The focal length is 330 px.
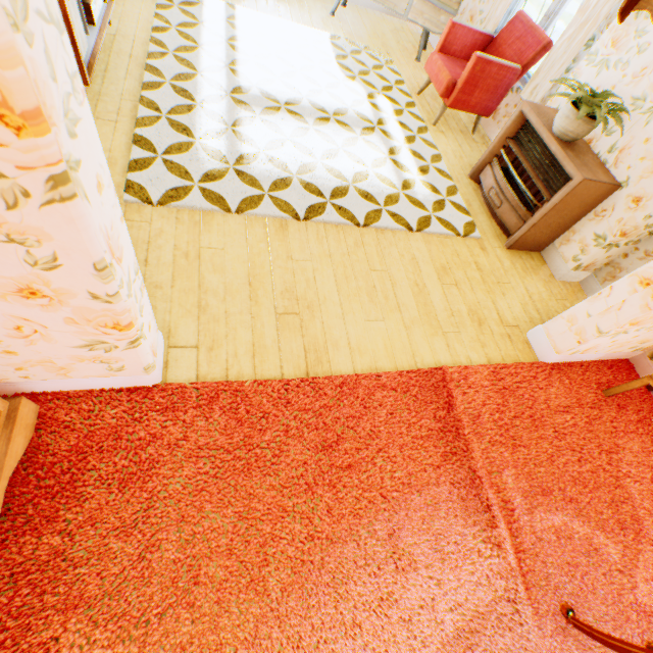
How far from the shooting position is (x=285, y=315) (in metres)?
2.35

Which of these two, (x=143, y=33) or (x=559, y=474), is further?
(x=143, y=33)

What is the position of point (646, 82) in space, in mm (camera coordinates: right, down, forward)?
(2744, -2096, 2801)

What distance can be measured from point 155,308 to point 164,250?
486mm

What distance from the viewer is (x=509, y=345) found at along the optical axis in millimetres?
2855

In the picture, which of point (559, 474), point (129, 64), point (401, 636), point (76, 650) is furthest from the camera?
point (129, 64)

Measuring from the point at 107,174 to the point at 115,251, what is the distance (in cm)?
23

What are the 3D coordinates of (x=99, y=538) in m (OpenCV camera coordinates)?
(-1.03, 0.96, 1.48)

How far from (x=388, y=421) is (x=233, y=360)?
1085 mm

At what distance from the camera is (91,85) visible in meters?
2.94

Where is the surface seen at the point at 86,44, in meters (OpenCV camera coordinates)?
(-2.05, -2.40, 2.78)

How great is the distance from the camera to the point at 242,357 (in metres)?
2.11

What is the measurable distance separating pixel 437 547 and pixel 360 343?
1.32 metres

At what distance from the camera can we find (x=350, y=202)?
3.12 m

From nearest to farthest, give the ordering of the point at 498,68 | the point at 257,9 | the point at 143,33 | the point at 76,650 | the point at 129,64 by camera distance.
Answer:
the point at 76,650, the point at 129,64, the point at 143,33, the point at 498,68, the point at 257,9

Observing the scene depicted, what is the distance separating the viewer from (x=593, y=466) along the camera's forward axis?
2461mm

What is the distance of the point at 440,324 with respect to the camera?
2738 millimetres

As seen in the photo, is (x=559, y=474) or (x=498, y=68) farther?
(x=498, y=68)

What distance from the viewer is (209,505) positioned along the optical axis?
1658mm

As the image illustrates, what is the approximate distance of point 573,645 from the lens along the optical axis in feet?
5.98

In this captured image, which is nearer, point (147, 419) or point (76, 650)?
point (76, 650)

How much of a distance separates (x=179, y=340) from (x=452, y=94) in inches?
175

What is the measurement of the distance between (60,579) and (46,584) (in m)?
0.05
